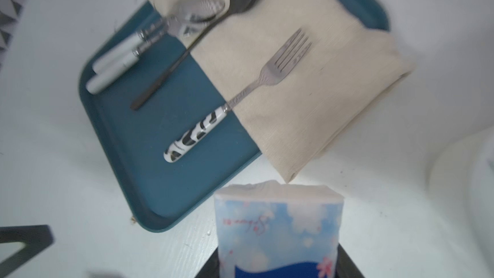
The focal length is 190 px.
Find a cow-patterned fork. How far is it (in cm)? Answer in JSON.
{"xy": [284, 60], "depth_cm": 18.3}
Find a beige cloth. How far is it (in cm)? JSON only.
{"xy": [294, 114], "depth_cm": 17.1}
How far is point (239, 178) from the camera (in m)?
0.19
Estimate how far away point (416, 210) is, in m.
0.15
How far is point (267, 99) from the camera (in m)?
0.18
